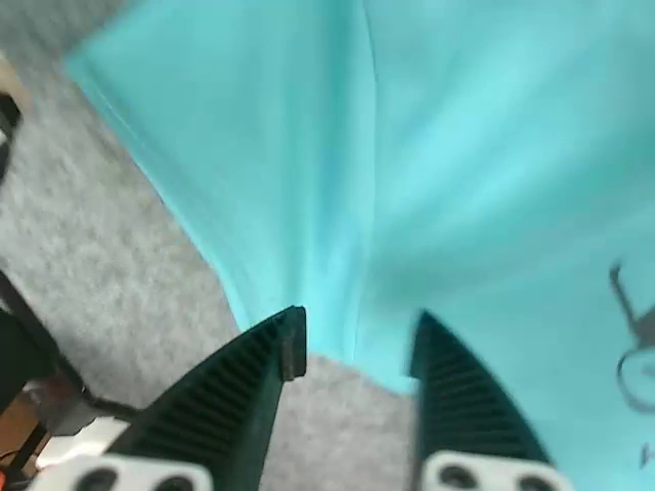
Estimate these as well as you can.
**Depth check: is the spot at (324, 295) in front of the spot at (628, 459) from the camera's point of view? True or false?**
True.

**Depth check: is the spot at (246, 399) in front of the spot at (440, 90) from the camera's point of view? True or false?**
True.

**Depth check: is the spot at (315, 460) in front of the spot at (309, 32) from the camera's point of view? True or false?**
False.

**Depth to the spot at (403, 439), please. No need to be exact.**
23 cm.

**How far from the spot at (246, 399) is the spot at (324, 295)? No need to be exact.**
9 cm.

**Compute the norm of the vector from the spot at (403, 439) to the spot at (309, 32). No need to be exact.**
19 cm.

